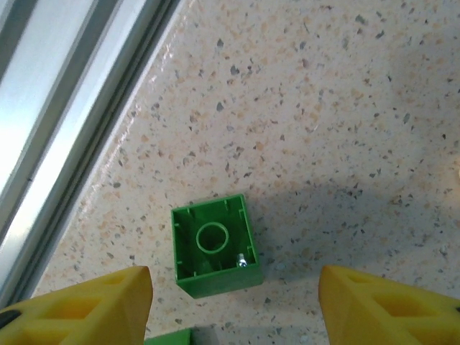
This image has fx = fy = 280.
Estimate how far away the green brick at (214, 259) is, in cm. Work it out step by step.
Actual size ≈ 4.1 cm
Edge pixels: (202, 203), (222, 292)
Size in pixels = √((222 − 202)² + (292 − 203)²) = 91 px
Distance from the camera = focal length × actual size ÷ size in pixels = 280 × 4.1 ÷ 91 = 12.6 cm
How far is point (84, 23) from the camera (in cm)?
11.5
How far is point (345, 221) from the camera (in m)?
0.133
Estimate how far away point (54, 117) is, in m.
0.120
